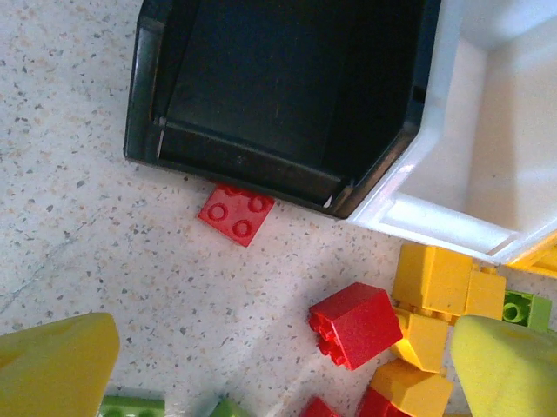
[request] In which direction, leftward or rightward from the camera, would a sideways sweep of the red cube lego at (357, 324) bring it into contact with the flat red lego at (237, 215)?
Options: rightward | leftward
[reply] leftward
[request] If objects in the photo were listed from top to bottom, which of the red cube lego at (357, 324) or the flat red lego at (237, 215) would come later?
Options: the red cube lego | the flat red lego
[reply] the red cube lego
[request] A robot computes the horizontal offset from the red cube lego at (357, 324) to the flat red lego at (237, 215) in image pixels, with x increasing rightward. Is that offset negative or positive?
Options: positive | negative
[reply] negative
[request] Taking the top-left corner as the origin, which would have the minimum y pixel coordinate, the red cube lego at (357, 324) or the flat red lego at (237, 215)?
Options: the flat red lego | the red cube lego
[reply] the flat red lego
